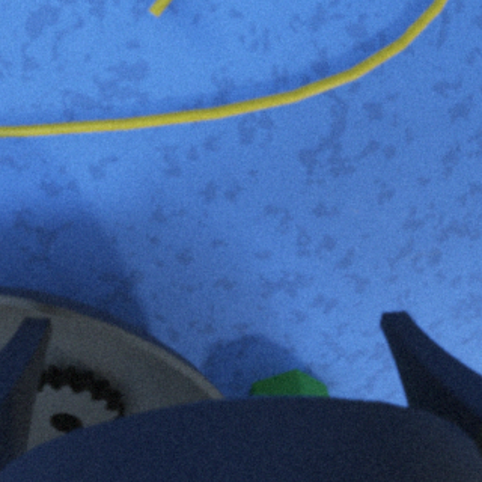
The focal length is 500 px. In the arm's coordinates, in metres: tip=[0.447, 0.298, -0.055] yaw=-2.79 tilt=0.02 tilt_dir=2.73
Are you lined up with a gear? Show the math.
Gear: pixel (73, 399)
Spot straight below the gripper: (208, 238)
Offset right in the image ≈ -0.050 m
Offset up in the image ≈ -0.061 m
Image right, in the arm's axes = (cos(yaw), sin(yaw)) = (cos(-2.79), sin(-2.79)) = (-0.939, -0.344)
Image up, in the arm's axes = (-sin(yaw), cos(yaw)) = (0.344, -0.939)
Move = offset right · image right + offset up · image up = -0.050 · (-0.939, -0.344) + (-0.061) · (0.344, -0.939) = (0.026, 0.074) m
New position = tip + move = (0.447, 0.298) + (0.026, 0.074) = (0.473, 0.372) m
Distance to move = √(0.026² + 0.074²) = 0.078 m
Lined up (within 0.02 m)? 0.078 ≥ 0.02, so no
